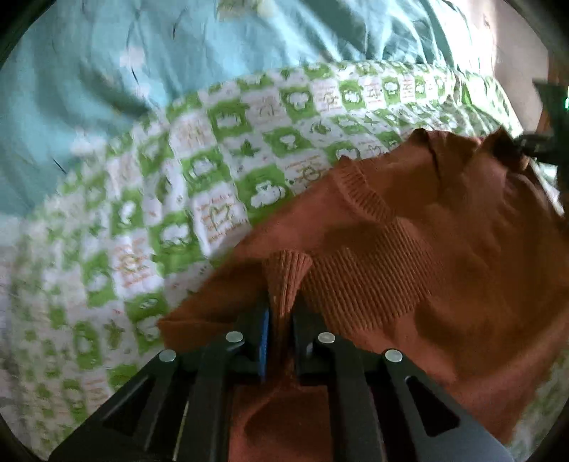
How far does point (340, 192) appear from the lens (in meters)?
0.156

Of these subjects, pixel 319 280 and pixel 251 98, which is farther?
pixel 251 98

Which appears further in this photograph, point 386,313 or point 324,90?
point 324,90

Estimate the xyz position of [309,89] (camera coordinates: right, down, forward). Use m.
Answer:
(0.034, -0.169, 0.206)

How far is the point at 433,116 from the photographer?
0.235 meters

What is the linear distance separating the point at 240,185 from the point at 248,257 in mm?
64

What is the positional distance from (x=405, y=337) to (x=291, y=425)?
85 mm

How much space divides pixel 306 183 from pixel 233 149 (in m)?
0.073

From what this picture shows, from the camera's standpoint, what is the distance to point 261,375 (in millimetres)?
65

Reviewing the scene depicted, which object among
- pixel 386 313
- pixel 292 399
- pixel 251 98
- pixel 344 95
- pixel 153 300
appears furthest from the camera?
pixel 344 95

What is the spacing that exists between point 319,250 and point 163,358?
10.7cm

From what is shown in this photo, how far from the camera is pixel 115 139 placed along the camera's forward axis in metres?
0.180

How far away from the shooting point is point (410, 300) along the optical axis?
0.385ft

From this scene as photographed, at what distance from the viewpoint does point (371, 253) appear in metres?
0.131

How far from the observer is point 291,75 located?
0.646 feet

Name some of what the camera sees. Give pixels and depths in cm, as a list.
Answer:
- rust-orange knit sweater [444, 256]: 13.3 cm
- green-and-white checked sheet [221, 170]: 17.2 cm

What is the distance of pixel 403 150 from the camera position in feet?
0.631

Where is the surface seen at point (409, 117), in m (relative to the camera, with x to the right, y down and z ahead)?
(0.178, -0.167, 0.231)
